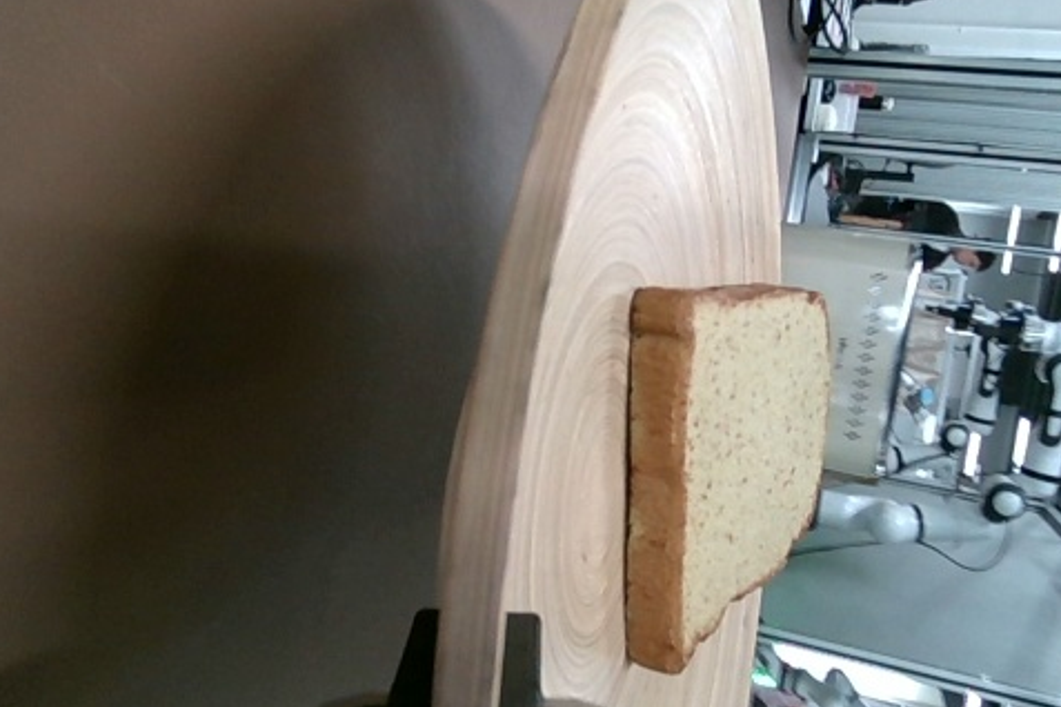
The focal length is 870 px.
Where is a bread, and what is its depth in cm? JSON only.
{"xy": [728, 405], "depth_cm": 23.0}
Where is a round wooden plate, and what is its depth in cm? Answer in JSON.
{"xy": [648, 181], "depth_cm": 21.7}
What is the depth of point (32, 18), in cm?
11.9
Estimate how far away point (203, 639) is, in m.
0.171
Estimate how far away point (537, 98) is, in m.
0.299
